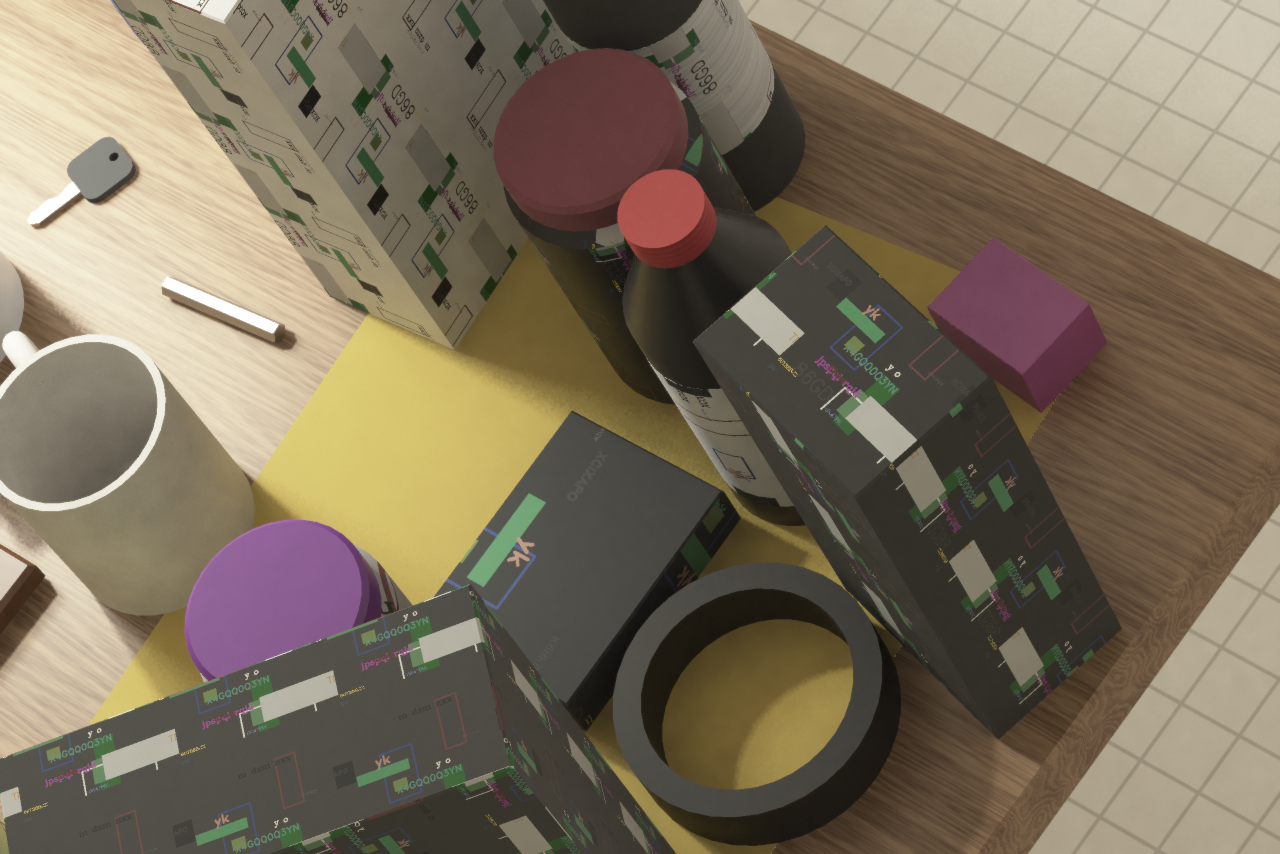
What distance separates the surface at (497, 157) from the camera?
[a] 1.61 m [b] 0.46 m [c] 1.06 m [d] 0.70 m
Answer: [a]
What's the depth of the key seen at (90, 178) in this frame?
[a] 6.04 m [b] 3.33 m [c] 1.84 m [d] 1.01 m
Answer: [c]
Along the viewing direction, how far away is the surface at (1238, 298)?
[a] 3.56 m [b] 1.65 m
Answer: [b]
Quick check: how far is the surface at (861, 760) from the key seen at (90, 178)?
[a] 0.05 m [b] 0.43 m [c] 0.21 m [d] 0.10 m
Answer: [b]
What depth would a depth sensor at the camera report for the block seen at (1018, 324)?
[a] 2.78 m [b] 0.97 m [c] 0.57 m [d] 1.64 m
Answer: [d]
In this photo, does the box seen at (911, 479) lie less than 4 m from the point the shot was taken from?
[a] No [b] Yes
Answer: [b]
